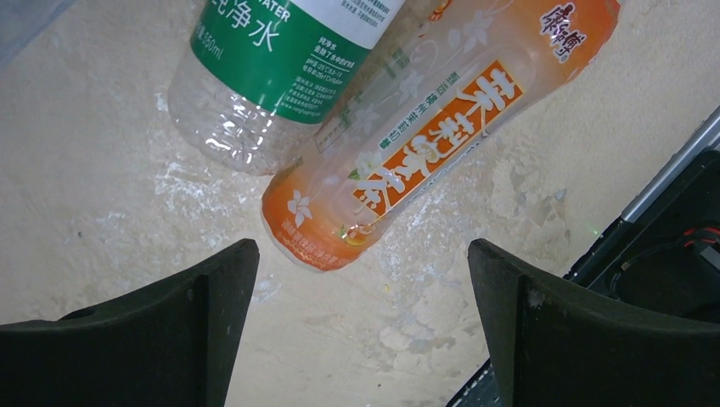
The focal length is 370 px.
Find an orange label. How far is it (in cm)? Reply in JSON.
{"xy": [491, 93], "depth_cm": 14.5}
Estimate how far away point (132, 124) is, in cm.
20.0
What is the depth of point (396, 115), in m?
0.154
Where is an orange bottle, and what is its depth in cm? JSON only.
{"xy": [496, 51], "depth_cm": 13.8}
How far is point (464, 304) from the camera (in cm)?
32.7
